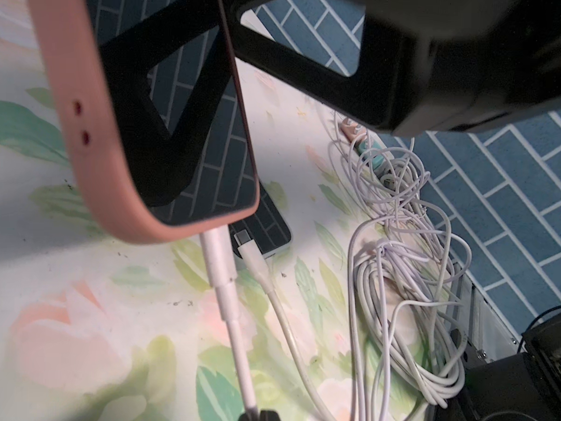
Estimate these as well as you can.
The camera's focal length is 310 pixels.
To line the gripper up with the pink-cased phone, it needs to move 1.1in left.
